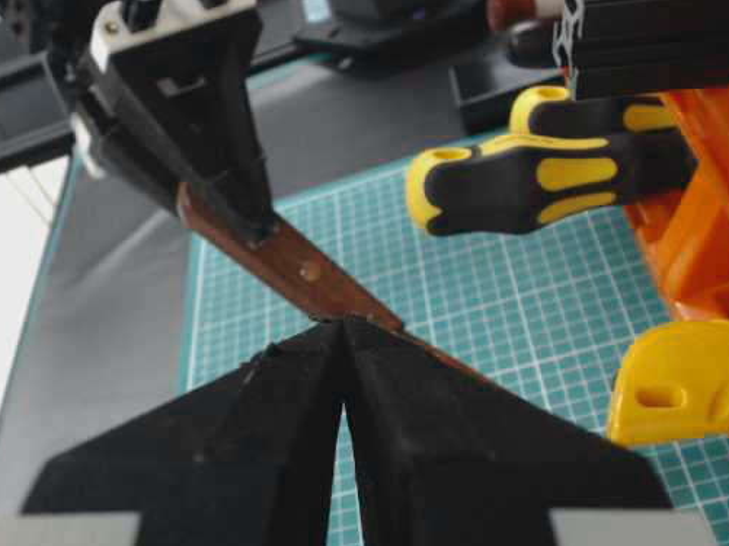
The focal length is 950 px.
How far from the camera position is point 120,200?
69.9 cm

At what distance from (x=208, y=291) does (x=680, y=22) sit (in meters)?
0.454

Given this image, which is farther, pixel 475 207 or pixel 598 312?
pixel 598 312

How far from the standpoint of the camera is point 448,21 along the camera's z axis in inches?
27.26

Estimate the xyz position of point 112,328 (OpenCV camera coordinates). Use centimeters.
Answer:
(-16.1, 3.5, 59.8)

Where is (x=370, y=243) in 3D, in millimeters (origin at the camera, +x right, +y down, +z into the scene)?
(3, -17, 570)

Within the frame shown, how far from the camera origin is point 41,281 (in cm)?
66.0

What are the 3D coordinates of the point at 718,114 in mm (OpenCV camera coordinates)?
(64, -28, 174)

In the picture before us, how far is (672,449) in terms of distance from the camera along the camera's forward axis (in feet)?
1.330

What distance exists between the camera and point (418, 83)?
2.210ft

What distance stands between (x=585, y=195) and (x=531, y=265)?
224 millimetres

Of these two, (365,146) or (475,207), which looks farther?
(365,146)

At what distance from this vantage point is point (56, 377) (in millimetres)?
582

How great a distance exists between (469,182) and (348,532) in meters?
0.204

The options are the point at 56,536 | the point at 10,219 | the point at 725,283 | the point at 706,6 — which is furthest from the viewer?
the point at 10,219

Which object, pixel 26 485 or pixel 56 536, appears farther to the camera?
pixel 26 485

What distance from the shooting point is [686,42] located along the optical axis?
168mm

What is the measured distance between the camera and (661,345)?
0.744 feet

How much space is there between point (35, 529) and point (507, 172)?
23.0cm

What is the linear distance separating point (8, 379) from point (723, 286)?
1.554ft

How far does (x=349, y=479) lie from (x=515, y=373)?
0.096 m

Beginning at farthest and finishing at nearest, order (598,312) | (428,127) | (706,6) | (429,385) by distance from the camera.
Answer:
(428,127)
(598,312)
(706,6)
(429,385)

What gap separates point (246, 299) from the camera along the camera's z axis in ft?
1.878
